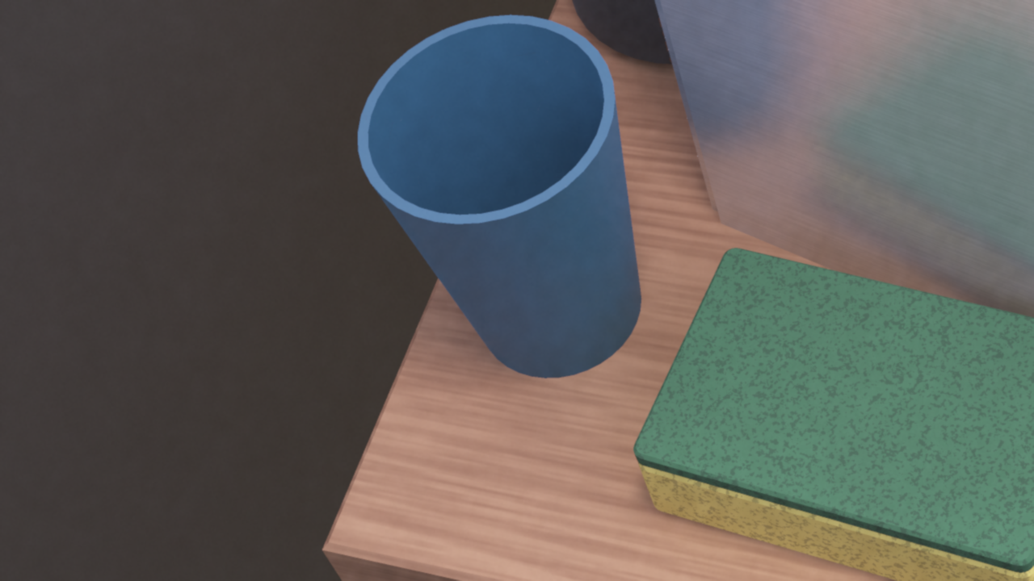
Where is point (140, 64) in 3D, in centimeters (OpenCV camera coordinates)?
(-15.8, -9.5, 93.2)

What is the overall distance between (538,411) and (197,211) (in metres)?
0.37

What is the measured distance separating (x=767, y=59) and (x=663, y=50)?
124 mm

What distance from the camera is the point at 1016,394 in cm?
59.4

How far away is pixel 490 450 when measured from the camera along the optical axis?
2.174ft

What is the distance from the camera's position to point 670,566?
2.055 feet

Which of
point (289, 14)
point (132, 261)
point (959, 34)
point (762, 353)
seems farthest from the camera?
point (289, 14)

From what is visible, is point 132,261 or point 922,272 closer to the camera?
point 922,272

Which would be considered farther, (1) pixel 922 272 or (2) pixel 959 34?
(1) pixel 922 272

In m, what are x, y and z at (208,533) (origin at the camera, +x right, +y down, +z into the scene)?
(-0.146, 0.115, 1.047)

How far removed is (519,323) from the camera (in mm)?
641

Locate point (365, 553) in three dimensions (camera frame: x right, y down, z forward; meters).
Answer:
(-0.045, 0.077, 0.653)

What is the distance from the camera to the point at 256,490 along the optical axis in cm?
108.6

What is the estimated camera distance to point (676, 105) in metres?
0.72

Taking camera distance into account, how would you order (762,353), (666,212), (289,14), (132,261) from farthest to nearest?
(289,14) → (132,261) → (666,212) → (762,353)

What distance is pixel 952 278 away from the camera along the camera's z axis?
0.63m

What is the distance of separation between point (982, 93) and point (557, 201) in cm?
11.5

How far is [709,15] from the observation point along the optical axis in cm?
59.8

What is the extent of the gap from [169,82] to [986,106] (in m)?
0.48

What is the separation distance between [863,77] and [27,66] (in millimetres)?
399

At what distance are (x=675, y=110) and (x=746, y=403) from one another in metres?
0.14

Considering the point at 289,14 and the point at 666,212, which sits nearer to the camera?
the point at 666,212

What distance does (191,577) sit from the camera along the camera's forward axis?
1040mm
